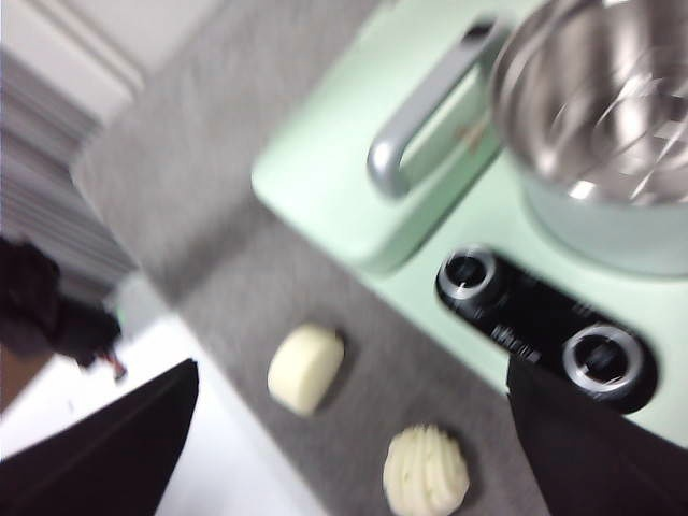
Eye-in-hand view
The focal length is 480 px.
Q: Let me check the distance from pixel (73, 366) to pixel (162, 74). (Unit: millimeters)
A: About 455 mm.
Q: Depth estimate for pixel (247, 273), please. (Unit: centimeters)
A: Depth: 48.0 cm.
